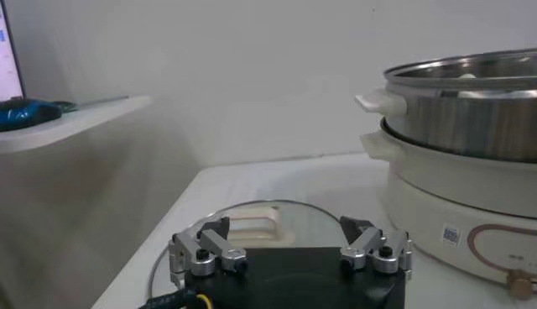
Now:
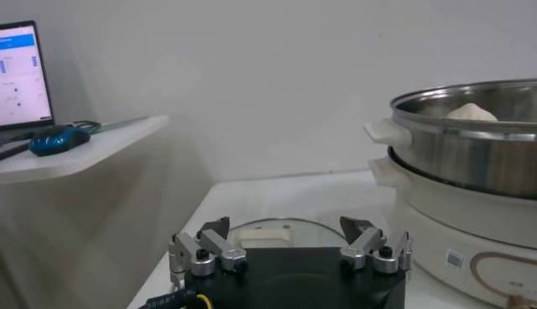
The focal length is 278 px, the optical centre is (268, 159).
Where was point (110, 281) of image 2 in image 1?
[96, 272]
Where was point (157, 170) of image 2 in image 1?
[141, 155]
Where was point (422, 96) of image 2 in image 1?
[417, 68]
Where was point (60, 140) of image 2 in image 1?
[25, 114]
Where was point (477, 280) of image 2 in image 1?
[474, 255]
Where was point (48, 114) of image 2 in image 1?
[19, 94]
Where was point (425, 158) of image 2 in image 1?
[421, 126]
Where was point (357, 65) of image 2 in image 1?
[348, 41]
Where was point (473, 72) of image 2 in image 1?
[468, 49]
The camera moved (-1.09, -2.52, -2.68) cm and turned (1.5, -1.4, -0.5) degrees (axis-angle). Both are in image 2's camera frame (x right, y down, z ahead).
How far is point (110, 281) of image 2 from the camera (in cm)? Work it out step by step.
Same point in image 1: (96, 272)
Lens distortion: small
Without the rotation = (96, 272) rotated by (-1.5, 1.4, 0.5) degrees = (102, 277)
Parallax in x = 102 - 110 = -8 px, too small to triangulate
Estimated depth ~ 96.6 cm
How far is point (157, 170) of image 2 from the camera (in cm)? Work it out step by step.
Same point in image 1: (141, 155)
Lens distortion: small
Without the rotation = (141, 155) rotated by (-1.5, 1.4, 0.5) degrees = (149, 161)
Parallax in y = 161 - 170 = -9 px, too small to triangulate
Estimated depth ~ 80.2 cm
